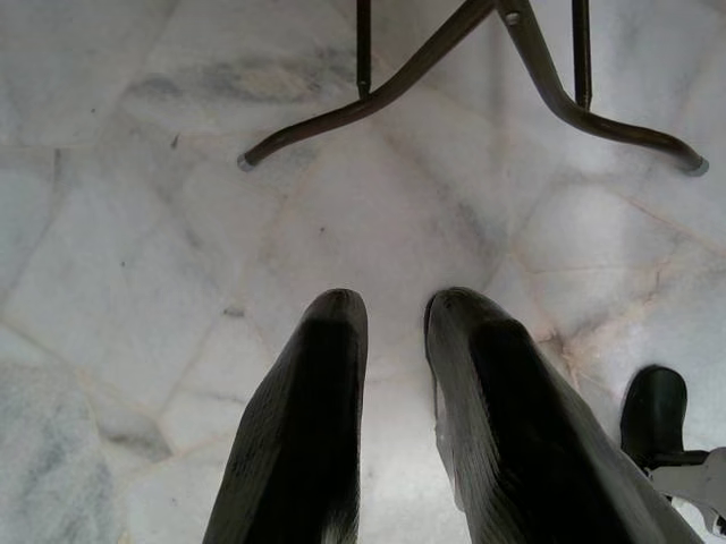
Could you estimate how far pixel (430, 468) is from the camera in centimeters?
Roughly 65.5 centimetres
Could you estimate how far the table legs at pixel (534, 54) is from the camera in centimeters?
Roughly 38.5 centimetres
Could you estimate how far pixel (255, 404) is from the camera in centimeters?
Roughly 7.8 centimetres
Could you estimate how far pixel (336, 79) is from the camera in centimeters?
Roughly 70.8 centimetres
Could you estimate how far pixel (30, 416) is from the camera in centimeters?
Roughly 73.1 centimetres
